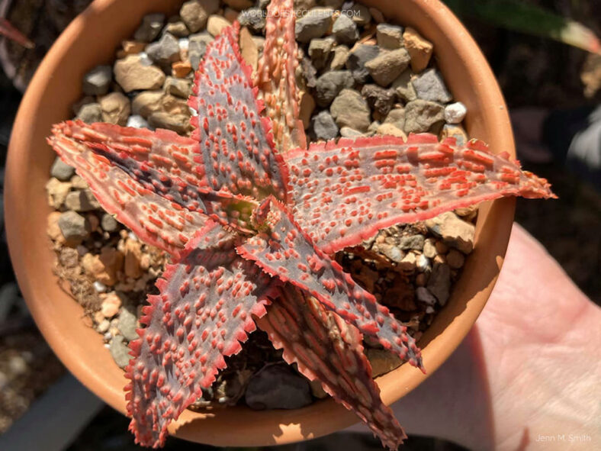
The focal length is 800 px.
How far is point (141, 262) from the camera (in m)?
0.179
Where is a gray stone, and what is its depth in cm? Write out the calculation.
Pixel: (278, 389)
Opposite edges: (246, 389), (310, 389)
Size in pixels = 310 − 246 = 64 px
Physical size ≈ 1.4 cm
Depth = focal length × physical size / size in pixels = 800 × 1.4 / 64 = 17.5 cm
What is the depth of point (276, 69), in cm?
16.0
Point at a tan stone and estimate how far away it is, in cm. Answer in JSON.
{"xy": [417, 49], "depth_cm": 17.8}
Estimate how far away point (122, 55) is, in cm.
18.6
